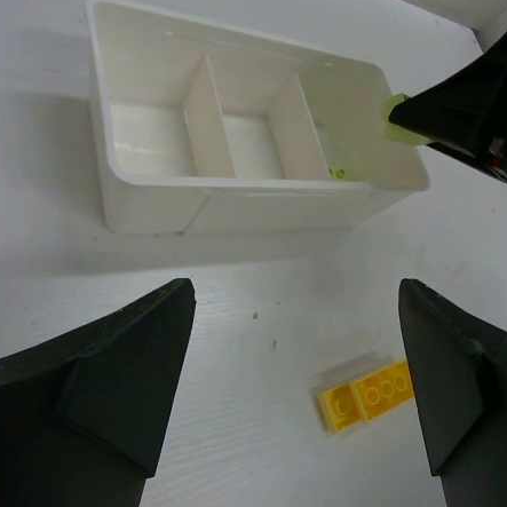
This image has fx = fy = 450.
The sideways correction needed to align the end effector with the yellow brick seen at (x=379, y=393) is 5.3 cm right.
The approach depth from the fingertips to the yellow brick seen at (x=379, y=393) is about 4.5 cm.
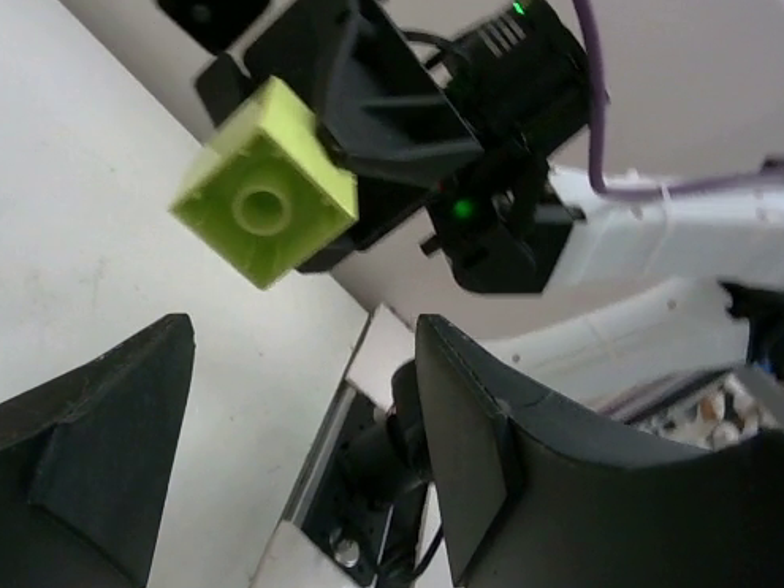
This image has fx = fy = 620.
The sideways correction needed to align the end effector with the light-green lego is 1.2 cm left.
The approach depth from the fingertips to the light-green lego is about 2.7 cm.
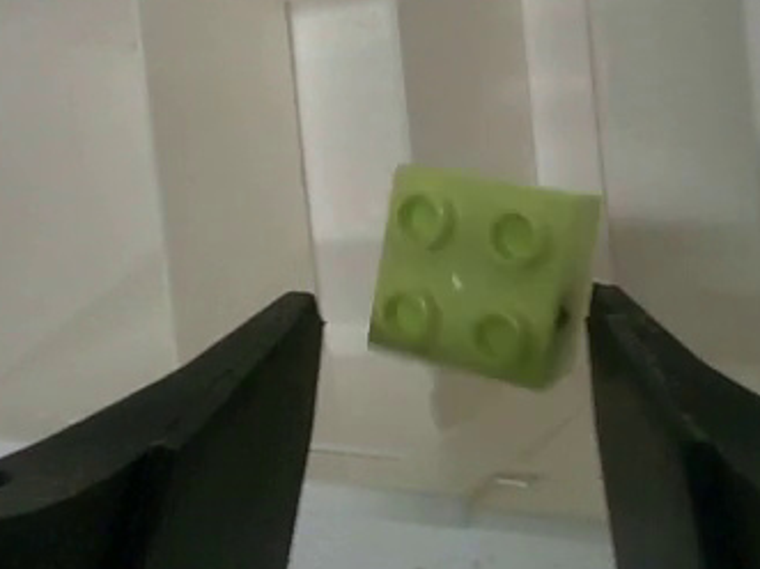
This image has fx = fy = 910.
The sideways correction needed to align the end effector with the green square is 0.5 cm right.
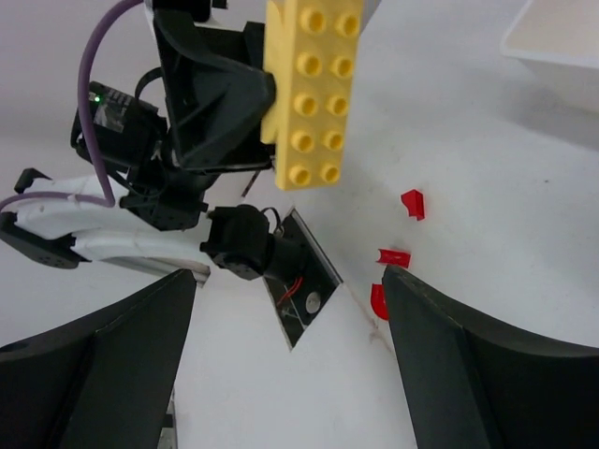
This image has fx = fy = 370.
The sideways correction needed to align the end effector with the yellow brick is 1.0 cm right.
